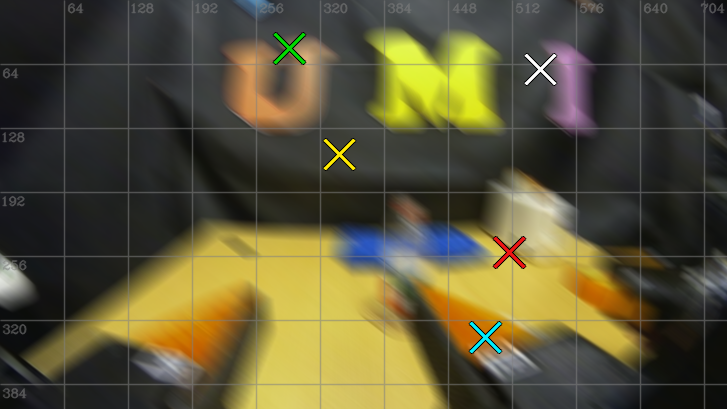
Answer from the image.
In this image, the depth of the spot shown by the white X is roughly 66.9 centimeters.
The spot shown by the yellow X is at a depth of 74.9 centimeters.
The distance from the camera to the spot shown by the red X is 65.1 centimeters.
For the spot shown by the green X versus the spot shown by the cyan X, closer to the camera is the spot shown by the cyan X.
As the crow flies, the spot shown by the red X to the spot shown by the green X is 85.9 centimeters.
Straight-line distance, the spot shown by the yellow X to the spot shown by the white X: 67.6 centimeters.
